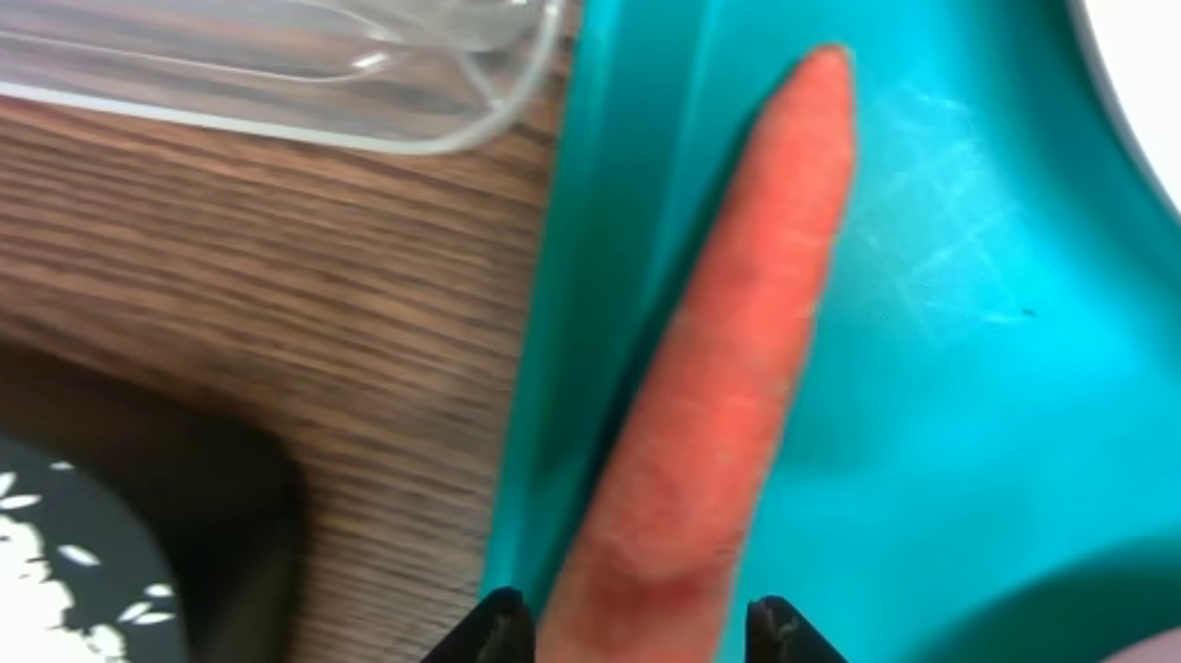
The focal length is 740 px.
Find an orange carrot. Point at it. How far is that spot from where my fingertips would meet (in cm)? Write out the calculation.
Where the fingertips would meet: at (634, 625), depth ≈ 9.5 cm
Orange carrot: at (646, 582), depth ≈ 10.4 cm
Forward = object depth - fingertip depth = 10.4 - 9.5 = 0.9 cm
Right of the fingertips ≈ 0.1 cm
Down from the fingertips ≈ -0.3 cm
Distance = √(forward² + right² + down²) = √(0.9² + 0.1² + (-0.3)²) = 1.0 cm
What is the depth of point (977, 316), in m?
0.115
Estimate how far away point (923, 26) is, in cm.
10.9
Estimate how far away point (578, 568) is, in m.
0.109
